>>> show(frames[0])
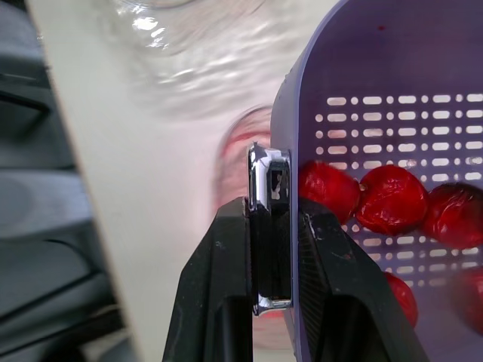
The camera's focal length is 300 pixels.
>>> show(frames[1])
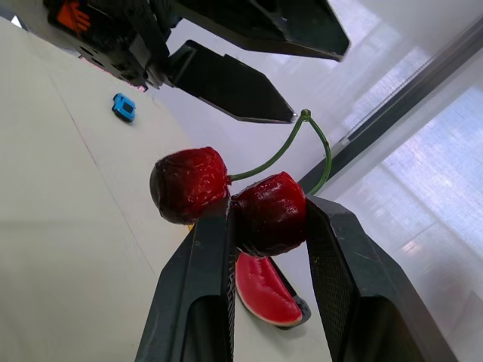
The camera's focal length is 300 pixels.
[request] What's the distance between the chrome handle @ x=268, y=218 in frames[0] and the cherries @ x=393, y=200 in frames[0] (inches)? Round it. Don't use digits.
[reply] Three inches
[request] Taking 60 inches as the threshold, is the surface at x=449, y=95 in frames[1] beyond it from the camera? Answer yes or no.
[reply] No
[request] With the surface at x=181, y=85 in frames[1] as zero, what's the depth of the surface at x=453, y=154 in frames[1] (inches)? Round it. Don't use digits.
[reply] Twenty-two inches
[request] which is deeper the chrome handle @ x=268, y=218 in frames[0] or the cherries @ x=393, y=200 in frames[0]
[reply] The cherries
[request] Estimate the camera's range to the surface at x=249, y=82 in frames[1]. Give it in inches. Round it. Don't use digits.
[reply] Six inches
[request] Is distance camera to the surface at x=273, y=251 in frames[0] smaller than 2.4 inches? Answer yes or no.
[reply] No
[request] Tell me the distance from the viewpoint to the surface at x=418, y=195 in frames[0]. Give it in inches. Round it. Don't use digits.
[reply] Five inches
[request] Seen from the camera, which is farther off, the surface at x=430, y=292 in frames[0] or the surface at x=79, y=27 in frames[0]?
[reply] The surface at x=79, y=27 in frames[0]
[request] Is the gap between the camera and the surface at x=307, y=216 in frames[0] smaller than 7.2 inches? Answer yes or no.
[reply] Yes
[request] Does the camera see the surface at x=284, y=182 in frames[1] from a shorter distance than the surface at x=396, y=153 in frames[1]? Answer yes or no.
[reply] Yes
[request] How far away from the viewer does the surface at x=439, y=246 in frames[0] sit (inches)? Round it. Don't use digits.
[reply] Six inches
